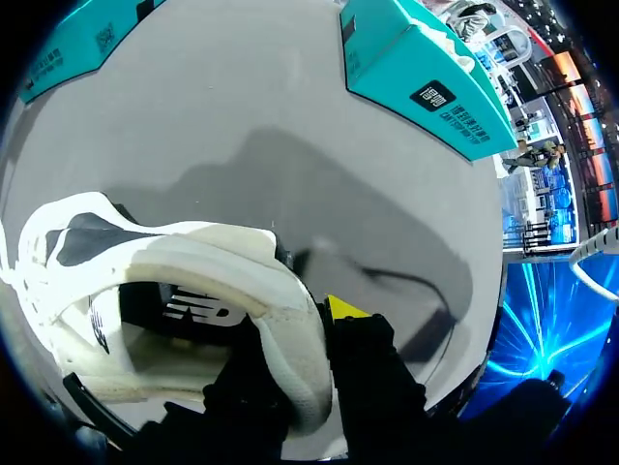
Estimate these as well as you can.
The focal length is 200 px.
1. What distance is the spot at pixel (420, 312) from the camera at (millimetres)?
258
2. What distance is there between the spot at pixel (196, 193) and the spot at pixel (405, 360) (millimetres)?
355
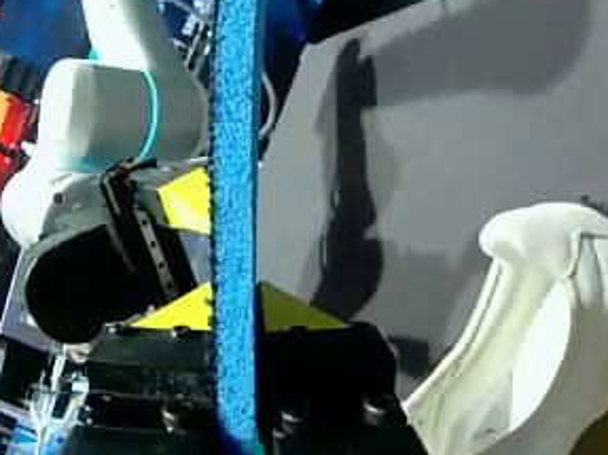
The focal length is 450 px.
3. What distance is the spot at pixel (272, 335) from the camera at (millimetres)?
90
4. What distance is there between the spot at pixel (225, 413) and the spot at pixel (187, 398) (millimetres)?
8
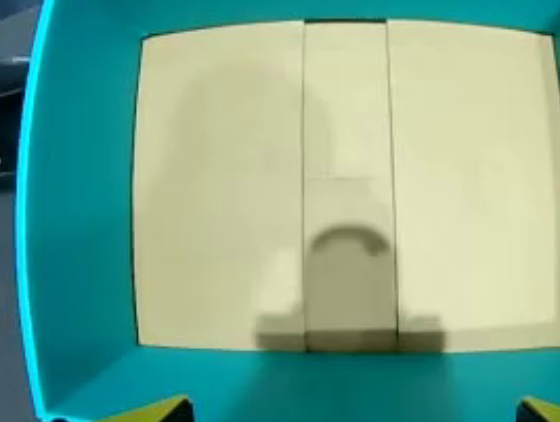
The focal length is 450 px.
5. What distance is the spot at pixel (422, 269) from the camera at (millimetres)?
315
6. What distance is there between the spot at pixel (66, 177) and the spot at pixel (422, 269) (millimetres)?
261
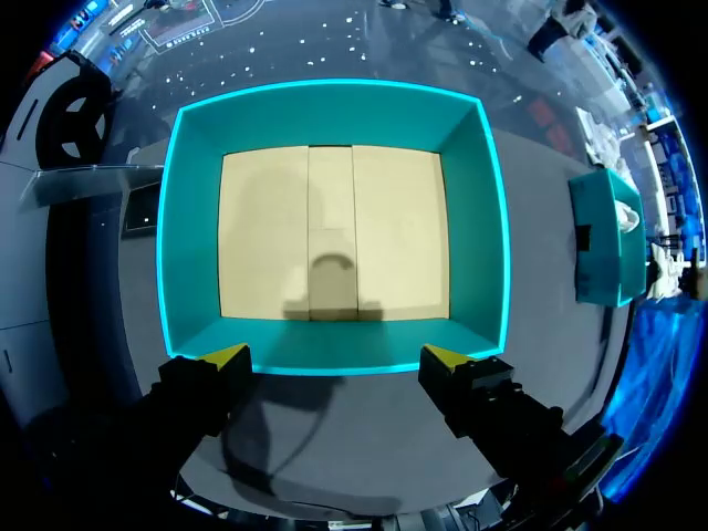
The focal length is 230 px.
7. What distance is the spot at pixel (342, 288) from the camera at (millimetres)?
331
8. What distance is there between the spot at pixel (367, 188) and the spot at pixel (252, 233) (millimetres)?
182
